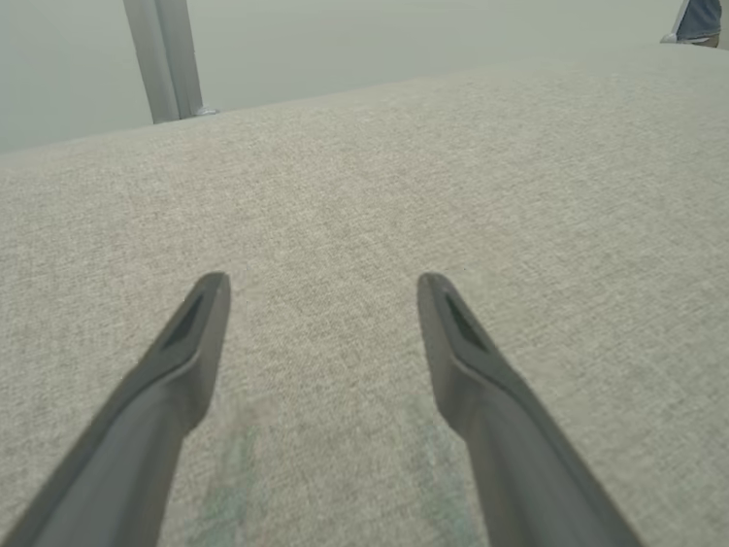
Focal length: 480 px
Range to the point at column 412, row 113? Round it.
about 30cm

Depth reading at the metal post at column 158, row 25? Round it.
about 52cm

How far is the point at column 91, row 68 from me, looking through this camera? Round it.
about 50cm

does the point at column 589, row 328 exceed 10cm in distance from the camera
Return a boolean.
true

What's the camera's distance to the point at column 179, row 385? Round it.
about 8cm

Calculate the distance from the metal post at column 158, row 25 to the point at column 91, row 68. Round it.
about 9cm

